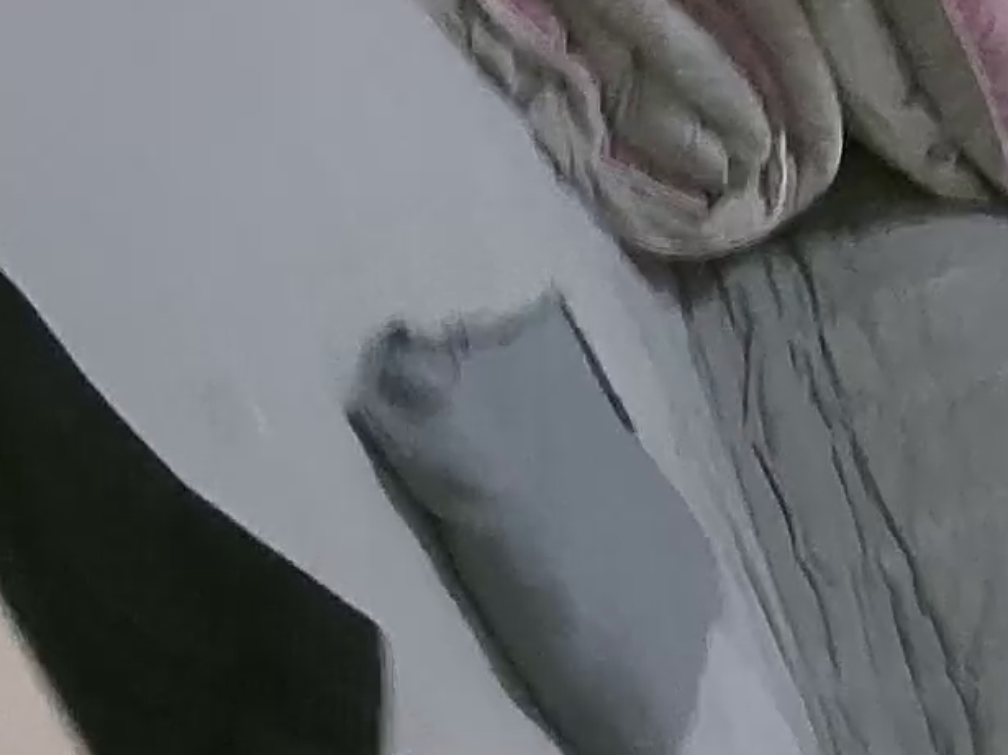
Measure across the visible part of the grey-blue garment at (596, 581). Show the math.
True span: about 19.8 cm
Edge pixels: (438, 330), (689, 729)
Apparent span = sqrt((689 - 438)^2 + (729 - 330)^2) = 471 px
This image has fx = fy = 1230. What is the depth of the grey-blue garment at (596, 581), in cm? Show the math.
Depth = focal length * true span / apparent span = 1230 * 19.8 / 471 = 51.7 cm
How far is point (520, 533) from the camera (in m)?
0.463
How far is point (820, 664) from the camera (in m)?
0.835
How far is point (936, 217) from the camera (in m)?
1.084
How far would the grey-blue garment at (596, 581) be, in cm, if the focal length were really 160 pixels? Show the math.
Depth = focal length * true span / apparent span = 160 * 19.8 / 471 = 6.7 cm
